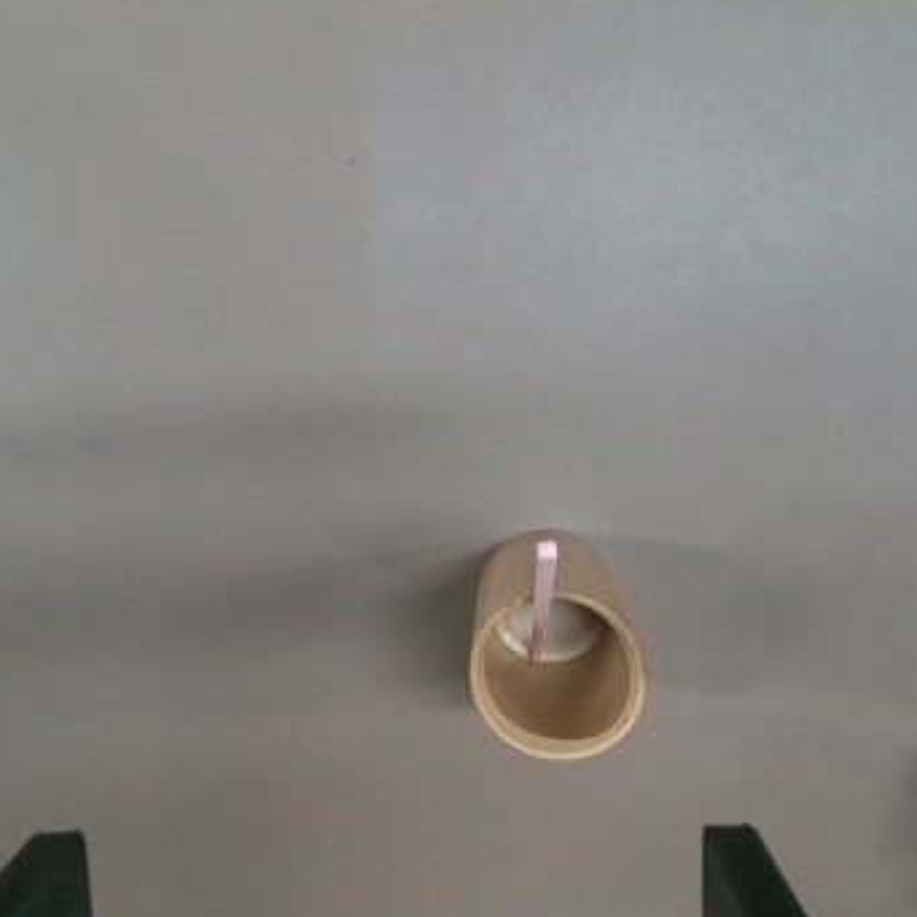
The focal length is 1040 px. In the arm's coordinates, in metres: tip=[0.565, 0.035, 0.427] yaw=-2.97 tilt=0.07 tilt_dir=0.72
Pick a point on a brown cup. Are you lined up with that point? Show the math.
Brown cup: pixel (549, 697)
Where the gripper would land: (487, 452)
Error right in the image ~ 0.033 m
Error up in the image ~ -0.110 m
Image right, in the arm's axes = (cos(yaw), sin(yaw)) = (cos(-2.97), sin(-2.97)) = (-0.985, -0.171)
Image up, in the arm's axes = (-sin(yaw), cos(yaw)) = (0.171, -0.985)
Move = error right * image right + error up * image up = 0.033 * (-0.985, -0.171) + (-0.110) * (0.171, -0.985) = (-0.051, 0.103) m
New position = tip + move = (0.565, 0.035) + (-0.051, 0.103) = (0.514, 0.138) m
Length of the move = sqrt((-0.051)**2 + 0.103**2) = 0.115 m
Lined up (within 0.02 m)? 0.115 >= 0.02, so no
